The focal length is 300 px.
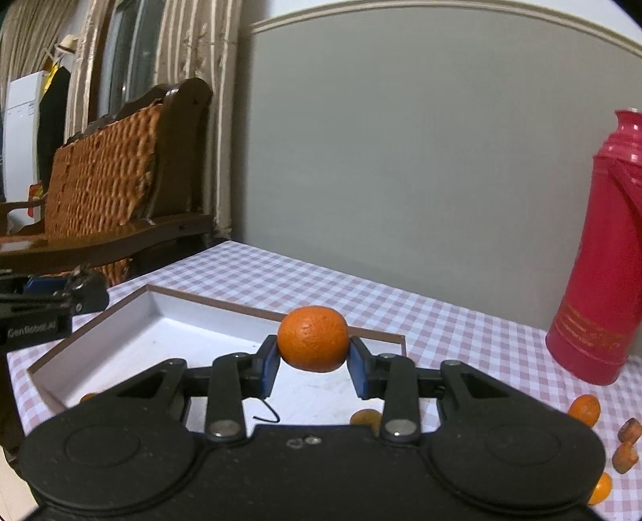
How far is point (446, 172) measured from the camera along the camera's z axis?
1.476 feet

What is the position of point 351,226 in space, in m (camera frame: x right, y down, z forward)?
(0.076, -0.088, 0.579)

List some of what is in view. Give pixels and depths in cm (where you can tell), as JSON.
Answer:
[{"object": "checked tablecloth", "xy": [462, 324], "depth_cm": 40.4}, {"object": "orange", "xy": [313, 338], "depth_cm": 13.1}, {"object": "red thermos", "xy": [602, 256]}]

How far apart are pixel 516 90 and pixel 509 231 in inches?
9.53

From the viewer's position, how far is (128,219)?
1.941 ft

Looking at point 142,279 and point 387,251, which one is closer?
point 142,279

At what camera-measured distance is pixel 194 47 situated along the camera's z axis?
1.874ft

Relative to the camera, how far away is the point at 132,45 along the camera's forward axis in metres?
1.01

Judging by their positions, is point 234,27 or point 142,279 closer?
point 142,279

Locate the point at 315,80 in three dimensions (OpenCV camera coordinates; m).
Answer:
(0.007, -0.391, 0.523)

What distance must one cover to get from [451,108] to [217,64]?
544 millimetres

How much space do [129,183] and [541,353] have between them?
2.927ft

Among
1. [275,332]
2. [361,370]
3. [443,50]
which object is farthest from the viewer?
[443,50]

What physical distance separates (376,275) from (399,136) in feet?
0.88

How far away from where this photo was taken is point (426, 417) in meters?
0.24

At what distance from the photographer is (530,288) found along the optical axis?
41.5 centimetres

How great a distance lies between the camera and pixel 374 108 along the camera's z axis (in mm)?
481

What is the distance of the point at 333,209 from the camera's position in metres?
0.59
